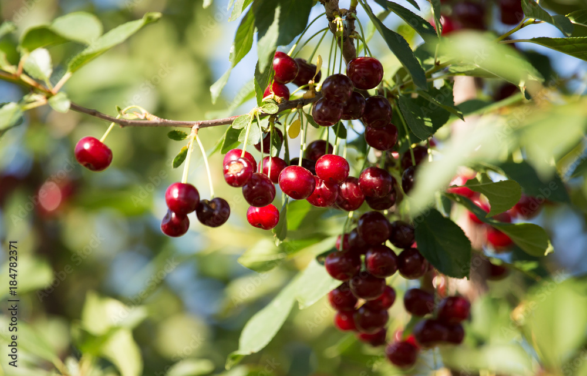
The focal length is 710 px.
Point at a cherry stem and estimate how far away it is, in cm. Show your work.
Position in the image: (206, 164)
Edge pixels: (196, 129), (213, 197)
Size in the image = √((213 − 196)² + (197 − 129)²) = 70 px
Real size ≈ 3.4 cm
Distance = focal length × real size / size in the image = 710 × 3.4 / 70 = 34.5 cm
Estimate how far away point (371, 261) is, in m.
0.378
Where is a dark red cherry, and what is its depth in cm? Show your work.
Position in the image: (93, 154)
Edge pixels: (76, 144), (109, 164)
Size in the image = √((109 − 76)² + (164 − 144)²) = 39 px
Real size ≈ 2.0 cm
Distance = focal length × real size / size in the image = 710 × 2.0 / 39 = 36.4 cm
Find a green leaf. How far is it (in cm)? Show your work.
Position in the image: (516, 231)
Edge pixels: (447, 195), (552, 251)
Size in the image = √((552 − 447)² + (251 − 195)²) = 119 px
Real size ≈ 6.6 cm
Distance = focal length × real size / size in the image = 710 × 6.6 / 119 = 39.4 cm
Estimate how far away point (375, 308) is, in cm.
42.4
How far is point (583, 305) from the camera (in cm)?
33.9
